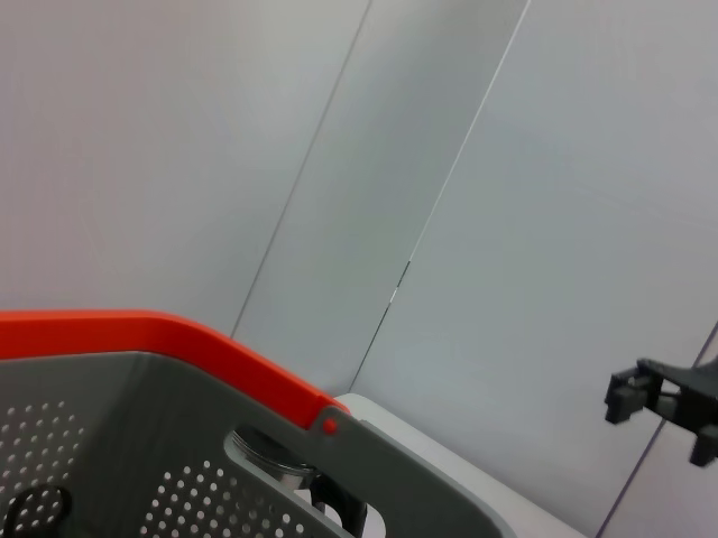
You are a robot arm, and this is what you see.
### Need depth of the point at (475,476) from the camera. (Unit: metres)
0.908 metres from the camera.

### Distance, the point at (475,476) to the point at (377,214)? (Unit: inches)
Approximately 14.8 inches.

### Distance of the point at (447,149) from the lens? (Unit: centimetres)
It's roughly 89.8 centimetres from the lens.

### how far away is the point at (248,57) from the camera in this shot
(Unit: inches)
Close to 19.1 inches.

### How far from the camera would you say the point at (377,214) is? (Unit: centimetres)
Roughly 81.0 centimetres.

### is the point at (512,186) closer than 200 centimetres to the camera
Yes.

